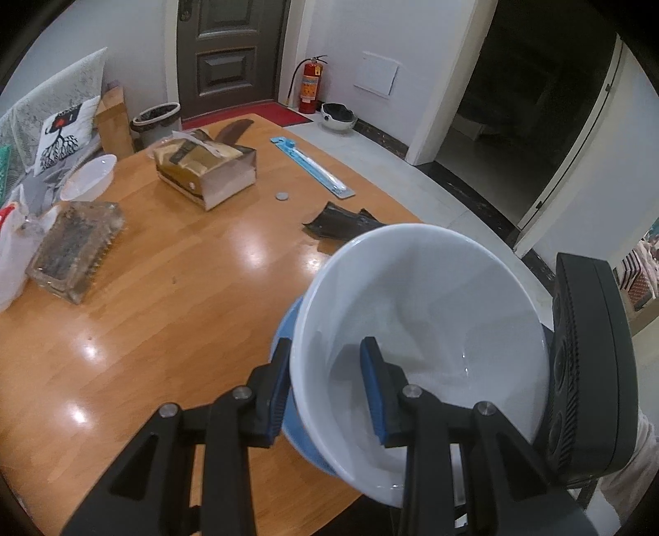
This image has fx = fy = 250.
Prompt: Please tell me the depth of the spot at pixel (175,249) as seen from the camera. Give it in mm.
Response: 275

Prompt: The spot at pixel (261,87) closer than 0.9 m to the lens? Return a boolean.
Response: False

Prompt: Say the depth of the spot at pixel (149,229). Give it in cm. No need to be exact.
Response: 28

